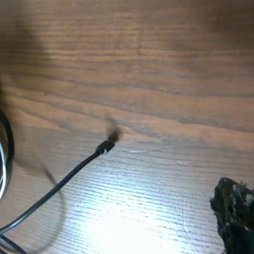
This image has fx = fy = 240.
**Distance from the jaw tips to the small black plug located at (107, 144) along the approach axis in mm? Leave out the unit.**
148

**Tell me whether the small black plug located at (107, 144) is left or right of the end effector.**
right

